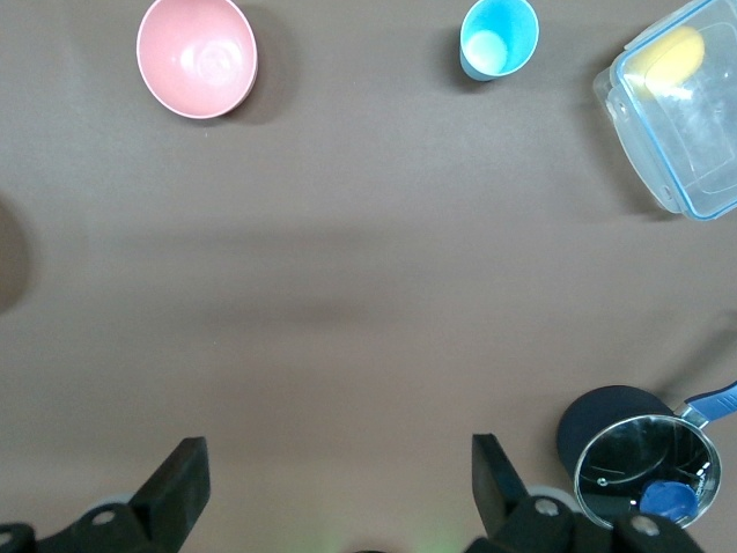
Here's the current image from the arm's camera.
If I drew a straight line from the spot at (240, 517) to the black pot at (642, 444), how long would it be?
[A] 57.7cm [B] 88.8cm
A
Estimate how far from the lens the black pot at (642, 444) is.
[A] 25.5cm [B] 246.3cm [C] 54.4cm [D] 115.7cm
C
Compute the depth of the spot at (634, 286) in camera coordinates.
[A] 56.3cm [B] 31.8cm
A
